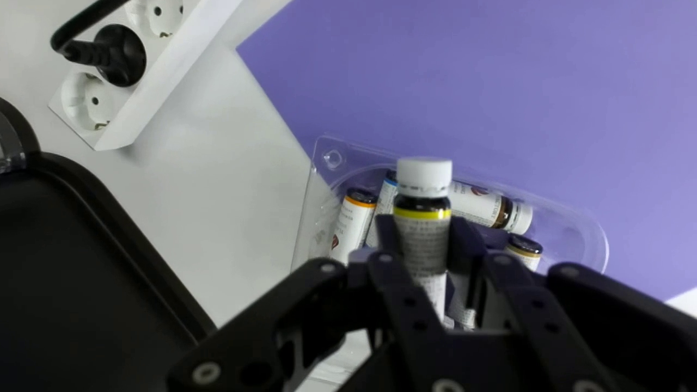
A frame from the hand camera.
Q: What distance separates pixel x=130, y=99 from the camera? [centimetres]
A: 27
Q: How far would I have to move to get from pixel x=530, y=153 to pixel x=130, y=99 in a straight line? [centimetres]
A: 28
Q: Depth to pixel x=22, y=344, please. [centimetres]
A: 28
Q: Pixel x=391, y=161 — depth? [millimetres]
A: 296
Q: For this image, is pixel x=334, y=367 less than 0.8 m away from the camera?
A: yep
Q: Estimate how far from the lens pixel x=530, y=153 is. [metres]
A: 0.28
